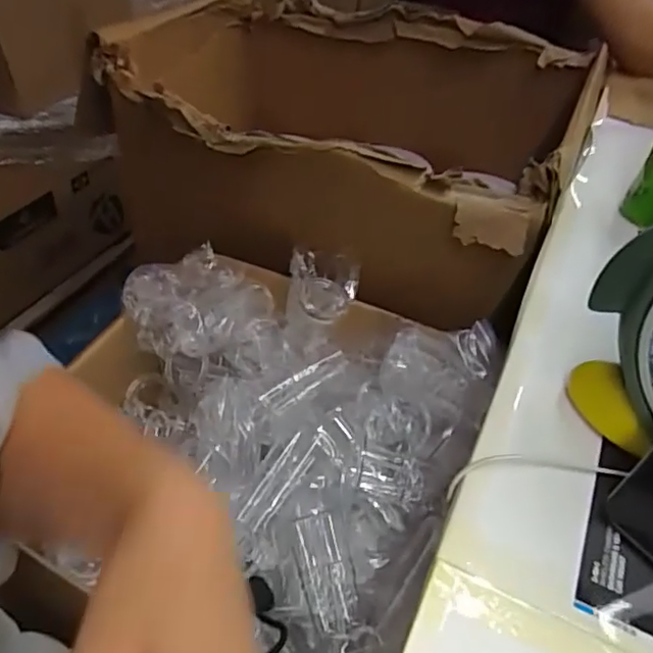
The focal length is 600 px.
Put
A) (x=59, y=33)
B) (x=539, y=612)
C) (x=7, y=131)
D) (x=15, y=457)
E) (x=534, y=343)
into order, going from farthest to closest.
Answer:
(x=59, y=33), (x=7, y=131), (x=534, y=343), (x=539, y=612), (x=15, y=457)

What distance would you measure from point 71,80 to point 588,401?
1336mm

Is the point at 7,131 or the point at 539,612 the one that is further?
the point at 7,131

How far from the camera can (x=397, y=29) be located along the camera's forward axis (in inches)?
38.51

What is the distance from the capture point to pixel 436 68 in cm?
99.0

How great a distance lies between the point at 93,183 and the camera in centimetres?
140.1

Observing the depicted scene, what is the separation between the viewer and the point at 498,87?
3.127 feet

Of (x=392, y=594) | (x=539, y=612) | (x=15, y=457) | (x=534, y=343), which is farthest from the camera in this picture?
(x=392, y=594)

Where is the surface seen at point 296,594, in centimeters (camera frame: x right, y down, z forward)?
(-2.9, 25.2, 56.9)

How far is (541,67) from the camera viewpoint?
0.89m

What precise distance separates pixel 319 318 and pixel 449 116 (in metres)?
0.57

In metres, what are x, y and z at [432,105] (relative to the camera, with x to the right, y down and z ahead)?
(0.186, -0.392, 1.060)

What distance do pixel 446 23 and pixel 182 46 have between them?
406 millimetres

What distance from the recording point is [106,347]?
677 mm

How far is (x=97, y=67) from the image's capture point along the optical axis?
74.6 centimetres

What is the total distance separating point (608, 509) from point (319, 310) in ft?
1.17

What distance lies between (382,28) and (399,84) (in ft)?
0.33

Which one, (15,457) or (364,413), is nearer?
(15,457)

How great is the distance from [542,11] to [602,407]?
38.90 inches

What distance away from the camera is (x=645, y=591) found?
0.38 m

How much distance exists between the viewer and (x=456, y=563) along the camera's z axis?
0.38m

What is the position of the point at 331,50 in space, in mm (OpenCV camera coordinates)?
(8, -494, 1061)

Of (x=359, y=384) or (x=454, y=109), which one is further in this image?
(x=454, y=109)
